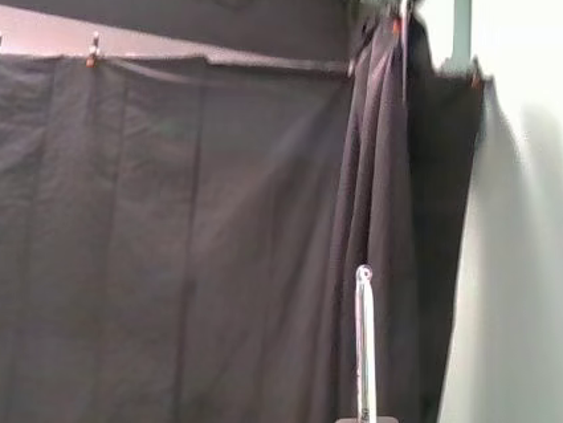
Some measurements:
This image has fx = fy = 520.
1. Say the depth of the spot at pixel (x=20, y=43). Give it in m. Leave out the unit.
3.07
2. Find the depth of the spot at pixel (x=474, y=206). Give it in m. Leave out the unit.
1.33
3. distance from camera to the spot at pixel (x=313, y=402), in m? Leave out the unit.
1.04
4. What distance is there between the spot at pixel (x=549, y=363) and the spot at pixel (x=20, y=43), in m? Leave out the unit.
3.12
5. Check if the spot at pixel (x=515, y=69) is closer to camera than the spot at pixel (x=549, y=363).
no
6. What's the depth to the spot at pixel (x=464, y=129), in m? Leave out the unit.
1.33
